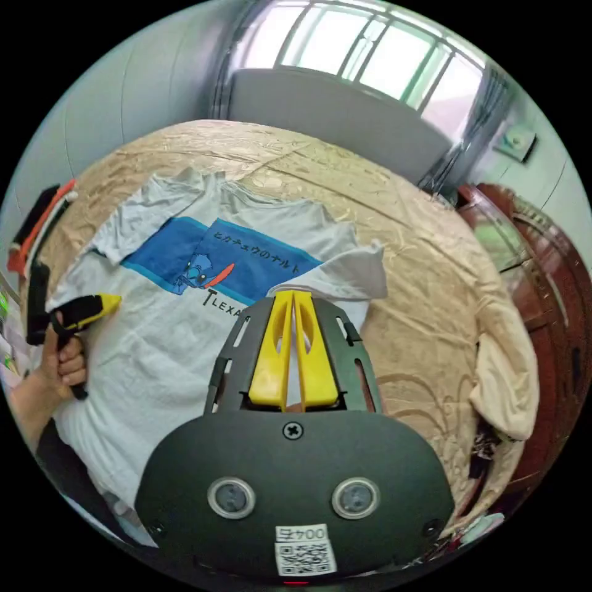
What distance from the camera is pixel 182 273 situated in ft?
0.968

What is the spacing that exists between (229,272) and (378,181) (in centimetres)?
110.5

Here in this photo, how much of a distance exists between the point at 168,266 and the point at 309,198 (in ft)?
1.537

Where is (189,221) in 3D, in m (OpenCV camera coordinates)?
(-0.271, -0.202, 0.352)

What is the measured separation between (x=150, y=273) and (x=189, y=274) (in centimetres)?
9.2

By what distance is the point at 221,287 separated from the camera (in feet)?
0.996

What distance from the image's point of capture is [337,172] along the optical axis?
0.737 m

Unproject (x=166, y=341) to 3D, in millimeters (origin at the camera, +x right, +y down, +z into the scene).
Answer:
(-218, 64, 232)

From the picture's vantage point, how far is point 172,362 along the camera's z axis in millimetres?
221

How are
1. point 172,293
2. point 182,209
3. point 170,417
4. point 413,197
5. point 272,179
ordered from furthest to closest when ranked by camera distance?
point 413,197
point 272,179
point 182,209
point 172,293
point 170,417

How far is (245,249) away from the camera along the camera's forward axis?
0.353 meters

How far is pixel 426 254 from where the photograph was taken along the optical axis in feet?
1.822

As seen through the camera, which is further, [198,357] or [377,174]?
[377,174]

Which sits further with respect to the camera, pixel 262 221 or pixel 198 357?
pixel 262 221

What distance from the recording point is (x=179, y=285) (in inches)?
11.11

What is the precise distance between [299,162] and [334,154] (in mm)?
541

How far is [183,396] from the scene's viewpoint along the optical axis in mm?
201

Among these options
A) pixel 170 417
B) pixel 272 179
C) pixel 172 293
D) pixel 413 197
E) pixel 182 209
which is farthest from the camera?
pixel 413 197

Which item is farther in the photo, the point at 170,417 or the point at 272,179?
the point at 272,179

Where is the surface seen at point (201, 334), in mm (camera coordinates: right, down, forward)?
(-157, 52, 254)

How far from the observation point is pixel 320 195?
0.551m

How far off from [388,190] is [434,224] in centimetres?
34.4

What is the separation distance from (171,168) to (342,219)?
0.714 metres
